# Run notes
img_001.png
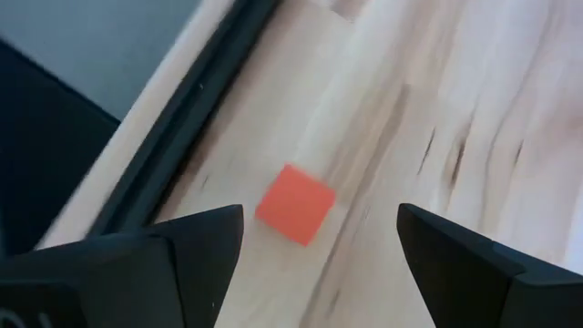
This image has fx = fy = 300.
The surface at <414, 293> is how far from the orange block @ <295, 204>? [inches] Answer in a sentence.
A string stretched from the orange block @ <295, 204> to the surface at <414, 293> would measure 3.4in.

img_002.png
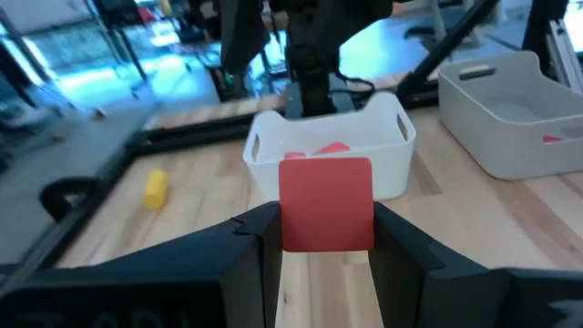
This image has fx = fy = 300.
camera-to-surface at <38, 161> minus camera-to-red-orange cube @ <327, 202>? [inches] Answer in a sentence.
The difference in camera distance, the surface at <38, 161> minus the red-orange cube @ <327, 202>, is 101.3in.

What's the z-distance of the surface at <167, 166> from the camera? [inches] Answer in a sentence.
Measured from the camera, the surface at <167, 166> is 20.6in away.

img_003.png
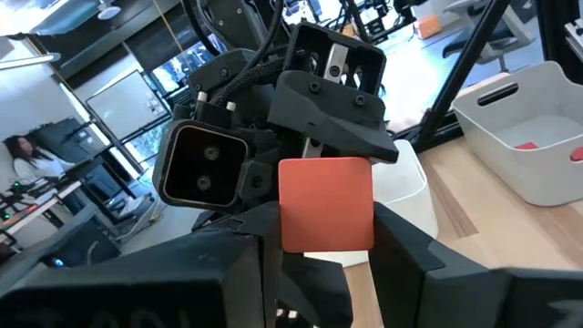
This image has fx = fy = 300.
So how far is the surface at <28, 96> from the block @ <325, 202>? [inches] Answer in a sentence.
The Euclidean distance from the surface at <28, 96> to the block @ <325, 202> measures 215.9in.

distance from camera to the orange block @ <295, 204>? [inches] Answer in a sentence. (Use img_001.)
The distance between the lens and the orange block @ <295, 204> is 5.3in.

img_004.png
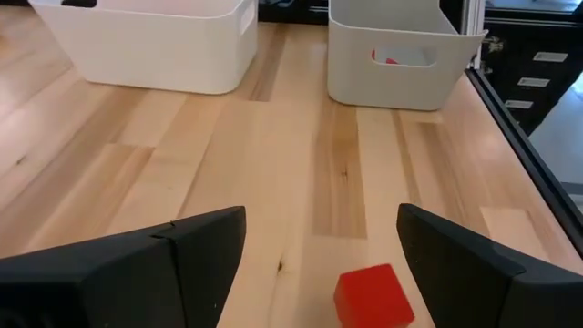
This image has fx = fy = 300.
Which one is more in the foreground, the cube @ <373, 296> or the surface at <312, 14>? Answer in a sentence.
Between the cube @ <373, 296> and the surface at <312, 14>, the one that comes first in depth is the cube @ <373, 296>.

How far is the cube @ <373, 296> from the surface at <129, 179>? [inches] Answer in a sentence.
The distance of the cube @ <373, 296> from the surface at <129, 179> is about 7.9in.

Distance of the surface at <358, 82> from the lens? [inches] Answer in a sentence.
Seen from the camera, the surface at <358, 82> lies at a depth of 11.1in.

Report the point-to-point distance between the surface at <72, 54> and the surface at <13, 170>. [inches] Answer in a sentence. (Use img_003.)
The surface at <72, 54> and the surface at <13, 170> sit about 80.2in from each other.

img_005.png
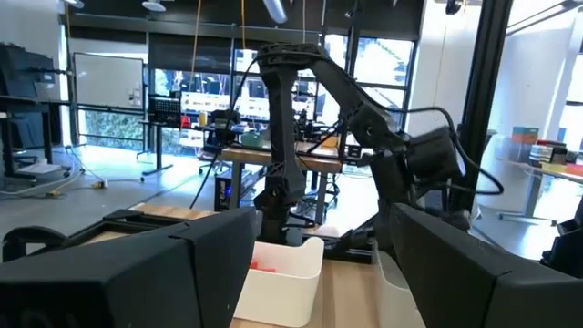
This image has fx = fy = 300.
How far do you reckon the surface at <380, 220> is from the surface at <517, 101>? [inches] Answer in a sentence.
The surface at <517, 101> lies at a distance from the surface at <380, 220> of about 175.2in.

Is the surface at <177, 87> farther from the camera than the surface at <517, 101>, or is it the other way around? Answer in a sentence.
Between the surface at <177, 87> and the surface at <517, 101>, the greater distance from the camera belongs to the surface at <177, 87>.

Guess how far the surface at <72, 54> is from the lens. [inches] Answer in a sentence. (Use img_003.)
Looking through the camera, the surface at <72, 54> is about 172.1in away.

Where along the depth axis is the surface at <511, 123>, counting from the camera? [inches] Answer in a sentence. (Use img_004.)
The surface at <511, 123> appears at a camera distance of 11.9in.

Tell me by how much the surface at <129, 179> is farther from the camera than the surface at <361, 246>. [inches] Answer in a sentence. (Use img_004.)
The surface at <129, 179> sits deeper in the scene than the surface at <361, 246>, by 1.4in.

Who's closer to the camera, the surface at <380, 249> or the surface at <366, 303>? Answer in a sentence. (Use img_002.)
Of the surface at <380, 249> and the surface at <366, 303>, the lower depth value goes to the surface at <380, 249>.

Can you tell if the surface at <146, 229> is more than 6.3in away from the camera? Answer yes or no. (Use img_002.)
Yes

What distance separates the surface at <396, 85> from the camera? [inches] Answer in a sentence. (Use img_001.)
The camera's distance to the surface at <396, 85> comes out to 7.3in.

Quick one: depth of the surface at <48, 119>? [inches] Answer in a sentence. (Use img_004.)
Looking through the camera, the surface at <48, 119> is about 11.2in away.

